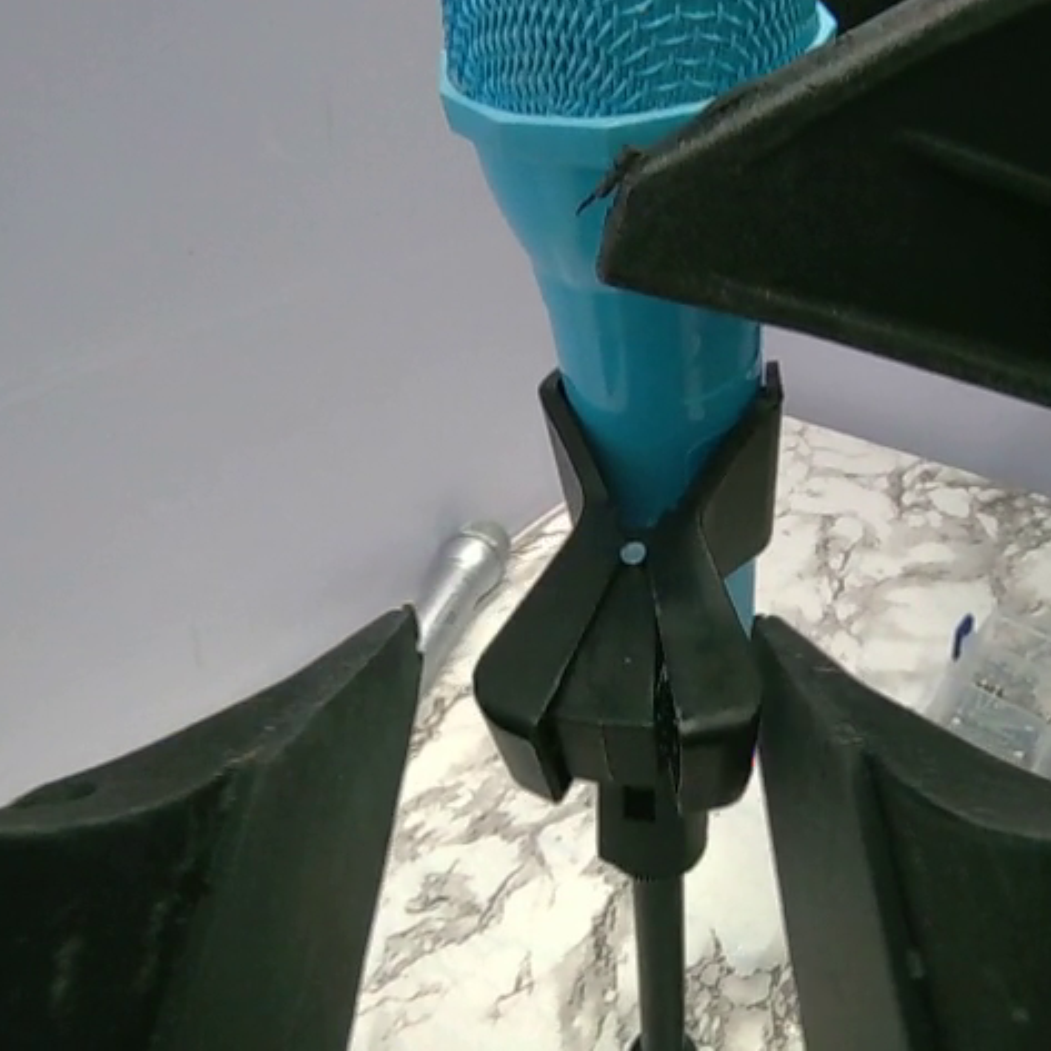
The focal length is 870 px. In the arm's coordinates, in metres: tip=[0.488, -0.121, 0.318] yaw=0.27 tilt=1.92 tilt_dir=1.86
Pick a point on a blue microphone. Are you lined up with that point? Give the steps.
Blue microphone: pixel (561, 74)
Going straight down, the gripper lands at: (581, 637)
Gap right in the image ≈ -0.004 m
Gap up in the image ≈ -0.006 m (measured in the arm's xy plane; from this camera angle, the point appears above the landing spot)
Image right, in the arm's axes = (cos(yaw), sin(yaw)) = (cos(0.27), sin(0.27)) = (0.964, 0.267)
Image up, in the arm's axes = (-sin(yaw), cos(yaw)) = (-0.267, 0.964)
Move = gap right × image right + gap up × image up = -0.004 × (0.964, 0.267) + (-0.006) × (-0.267, 0.964) = (-0.002, -0.007) m
New position = tip + move = (0.488, -0.121) + (-0.002, -0.007) = (0.486, -0.128) m
Distance to move = √((-0.002)² + (-0.007)²) = 0.007 m
Lined up (within 0.02 m)? 0.007 < 0.02, so yes
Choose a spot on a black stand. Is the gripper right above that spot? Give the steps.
Black stand: pixel (621, 683)
Going straight down, the gripper lands at: (581, 637)
Gap right in the image ≈ 0.006 m
Gap up in the image ≈ -0.031 m
Image right, in the arm's axes = (cos(yaw), sin(yaw)) = (cos(0.27), sin(0.27)) = (0.964, 0.267)
Image up, in the arm's axes = (-sin(yaw), cos(yaw)) = (-0.267, 0.964)
Move = gap right × image right + gap up × image up = 0.006 × (0.964, 0.267) + (-0.031) × (-0.267, 0.964) = (0.014, -0.028) m
New position = tip + move = (0.488, -0.121) + (0.014, -0.028) = (0.502, -0.149) m
Distance to move = √(0.014² + (-0.028)²) = 0.031 m
Lined up (within 0.02 m)? 0.031 ≥ 0.02, so no
